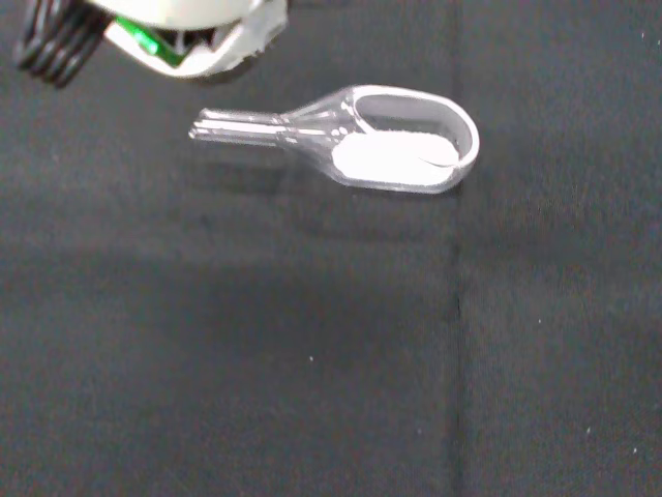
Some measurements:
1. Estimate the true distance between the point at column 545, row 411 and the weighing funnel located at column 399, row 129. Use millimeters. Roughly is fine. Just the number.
112
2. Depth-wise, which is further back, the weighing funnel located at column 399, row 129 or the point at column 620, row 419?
weighing funnel located at column 399, row 129
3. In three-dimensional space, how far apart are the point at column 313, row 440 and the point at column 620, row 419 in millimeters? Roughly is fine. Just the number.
87
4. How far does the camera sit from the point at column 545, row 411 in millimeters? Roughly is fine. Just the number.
182
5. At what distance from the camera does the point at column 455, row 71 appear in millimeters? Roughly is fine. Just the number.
265
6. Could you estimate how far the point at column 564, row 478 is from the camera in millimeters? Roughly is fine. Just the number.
172
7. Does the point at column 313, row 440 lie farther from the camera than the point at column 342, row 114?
no
